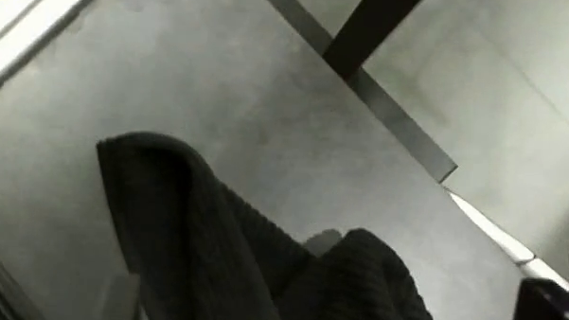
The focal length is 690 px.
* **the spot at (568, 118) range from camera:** 158 cm
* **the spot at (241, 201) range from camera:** 47 cm
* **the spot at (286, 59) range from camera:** 50 cm
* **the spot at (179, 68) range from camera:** 49 cm
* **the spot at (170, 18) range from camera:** 49 cm
